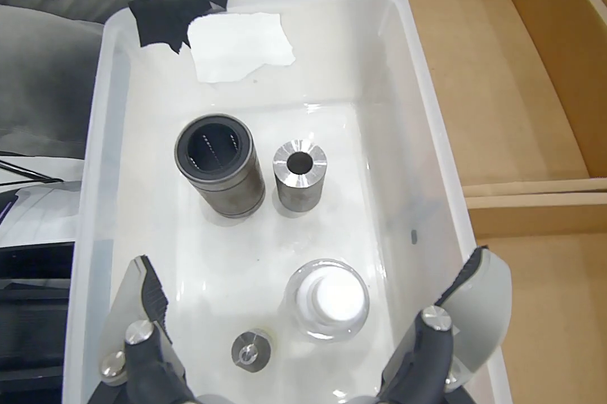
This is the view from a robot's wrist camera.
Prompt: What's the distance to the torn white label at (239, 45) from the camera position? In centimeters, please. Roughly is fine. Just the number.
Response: 20

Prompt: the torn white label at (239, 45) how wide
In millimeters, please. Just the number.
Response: 46

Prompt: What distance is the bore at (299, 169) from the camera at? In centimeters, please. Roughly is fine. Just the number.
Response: 20

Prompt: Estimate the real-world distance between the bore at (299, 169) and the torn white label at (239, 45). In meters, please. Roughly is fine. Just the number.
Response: 0.10

